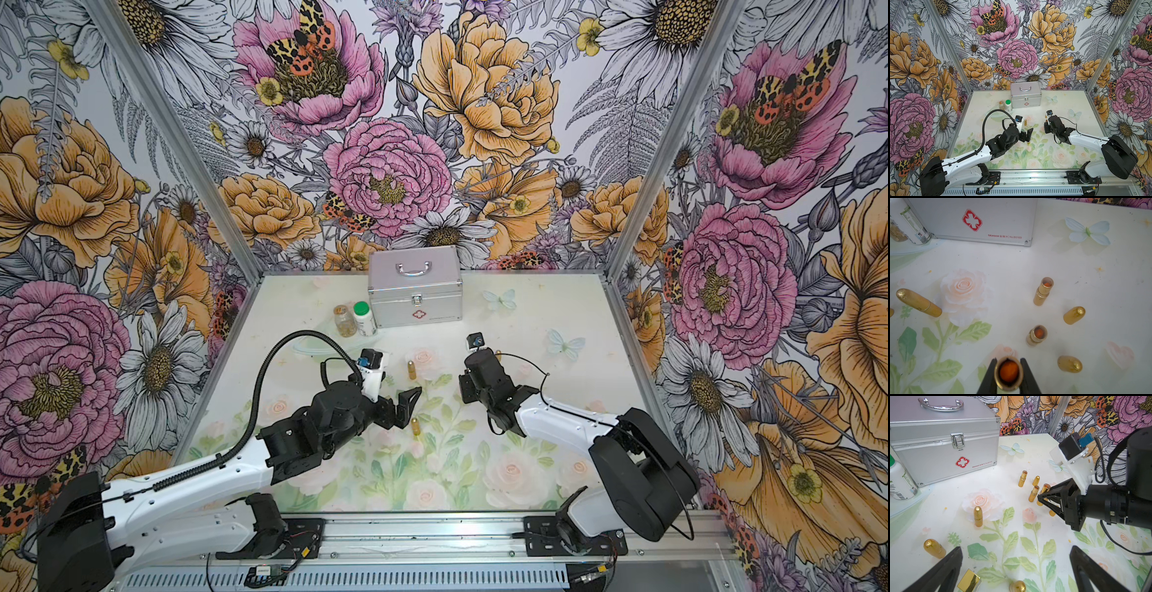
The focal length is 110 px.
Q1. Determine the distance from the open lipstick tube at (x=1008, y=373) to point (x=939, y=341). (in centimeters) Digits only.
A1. 16.8

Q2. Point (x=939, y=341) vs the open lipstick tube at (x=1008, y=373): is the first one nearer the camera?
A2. No

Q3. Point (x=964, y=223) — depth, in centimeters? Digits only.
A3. 22.6

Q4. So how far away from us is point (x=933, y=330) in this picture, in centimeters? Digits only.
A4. 17.2

